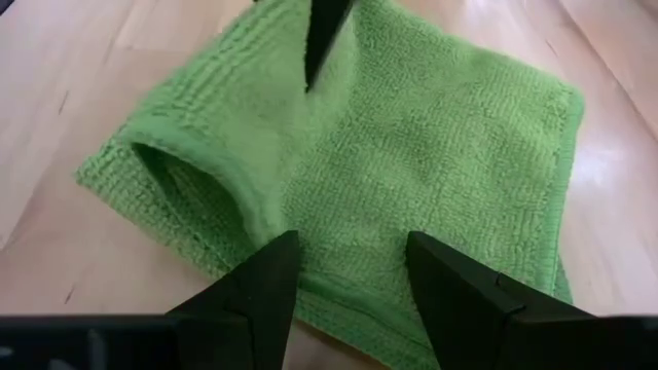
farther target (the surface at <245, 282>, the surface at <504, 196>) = surface at <504, 196>
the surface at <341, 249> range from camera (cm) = 10.6
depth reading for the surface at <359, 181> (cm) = 11.9
